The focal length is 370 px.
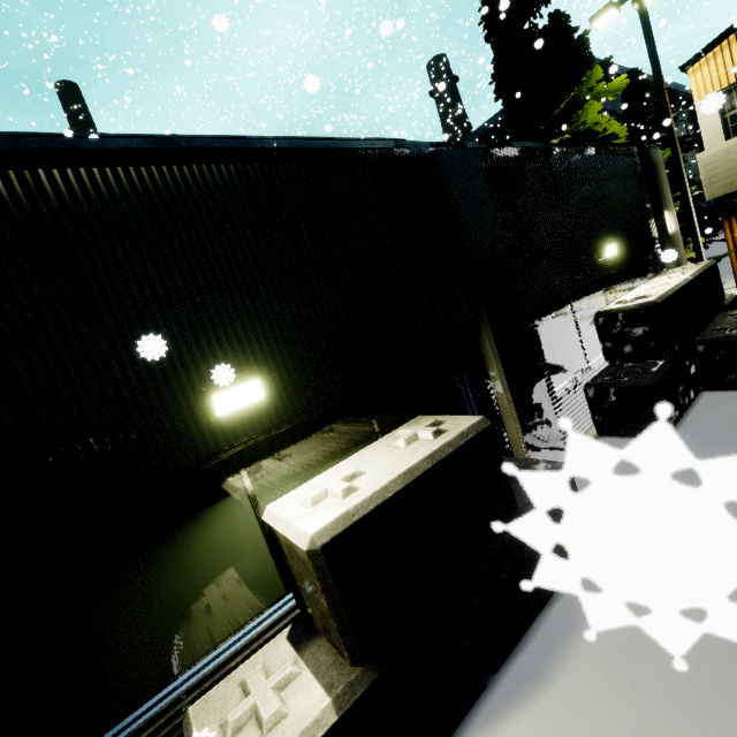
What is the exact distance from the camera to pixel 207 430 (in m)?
3.12

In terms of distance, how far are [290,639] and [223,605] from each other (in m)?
0.69

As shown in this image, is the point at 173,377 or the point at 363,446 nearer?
the point at 173,377

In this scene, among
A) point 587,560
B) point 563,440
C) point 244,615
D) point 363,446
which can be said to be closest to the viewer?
point 587,560

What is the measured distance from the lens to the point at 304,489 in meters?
3.11

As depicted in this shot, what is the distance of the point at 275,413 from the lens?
11.4 feet

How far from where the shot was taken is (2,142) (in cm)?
237

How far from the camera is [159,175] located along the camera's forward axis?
310 cm

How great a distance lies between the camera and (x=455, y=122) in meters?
40.5

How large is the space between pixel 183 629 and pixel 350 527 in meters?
1.83

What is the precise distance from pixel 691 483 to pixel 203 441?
5.54m

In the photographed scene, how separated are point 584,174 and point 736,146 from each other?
8.06 m

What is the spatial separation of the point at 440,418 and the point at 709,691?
2.61 meters

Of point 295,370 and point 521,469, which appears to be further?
point 521,469

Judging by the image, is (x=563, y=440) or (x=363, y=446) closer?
(x=363, y=446)

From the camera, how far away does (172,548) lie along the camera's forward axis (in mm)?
3002

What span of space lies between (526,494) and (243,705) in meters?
2.90

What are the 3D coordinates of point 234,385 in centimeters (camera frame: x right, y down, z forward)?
(-113, 14, 309)

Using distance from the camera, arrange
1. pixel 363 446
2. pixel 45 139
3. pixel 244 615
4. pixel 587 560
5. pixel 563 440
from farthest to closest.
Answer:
pixel 563 440 > pixel 363 446 > pixel 244 615 > pixel 45 139 > pixel 587 560

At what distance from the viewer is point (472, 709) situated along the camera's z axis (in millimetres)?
2877

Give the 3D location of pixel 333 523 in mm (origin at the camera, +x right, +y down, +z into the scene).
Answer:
(-231, 1020, 2426)

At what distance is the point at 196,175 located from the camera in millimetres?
3270

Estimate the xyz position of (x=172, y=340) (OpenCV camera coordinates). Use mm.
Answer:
(-1617, -232, 3035)
